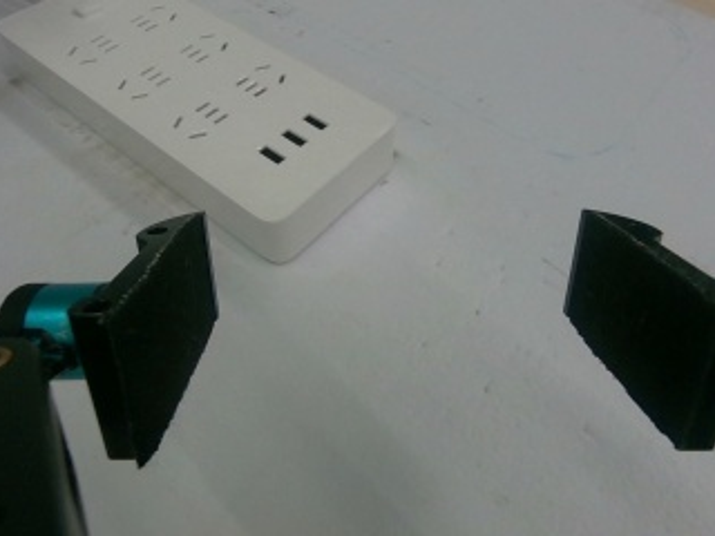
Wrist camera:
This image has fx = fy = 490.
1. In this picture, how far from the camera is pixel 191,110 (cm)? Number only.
22.4
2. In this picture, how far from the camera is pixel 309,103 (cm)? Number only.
22.9
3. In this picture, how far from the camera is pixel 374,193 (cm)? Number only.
23.9
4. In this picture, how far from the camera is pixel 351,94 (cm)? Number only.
23.3
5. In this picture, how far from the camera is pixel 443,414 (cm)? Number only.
18.0
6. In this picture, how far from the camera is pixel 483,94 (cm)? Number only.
28.3
